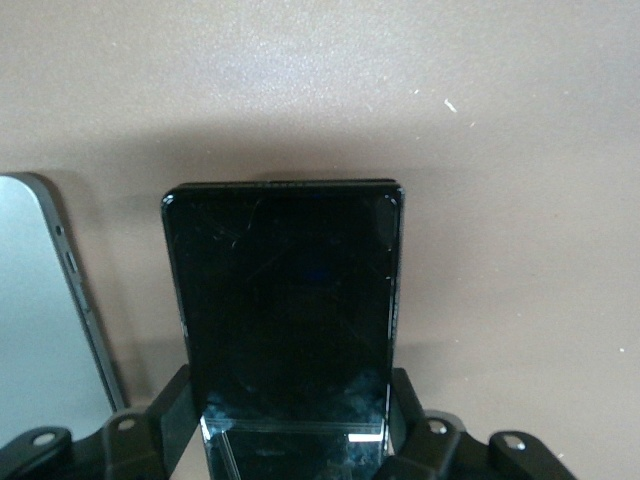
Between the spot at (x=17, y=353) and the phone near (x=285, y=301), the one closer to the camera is the phone near (x=285, y=301).
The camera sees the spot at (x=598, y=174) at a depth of 147 mm.
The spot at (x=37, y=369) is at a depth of 151 mm.
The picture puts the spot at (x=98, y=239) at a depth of 144 mm.
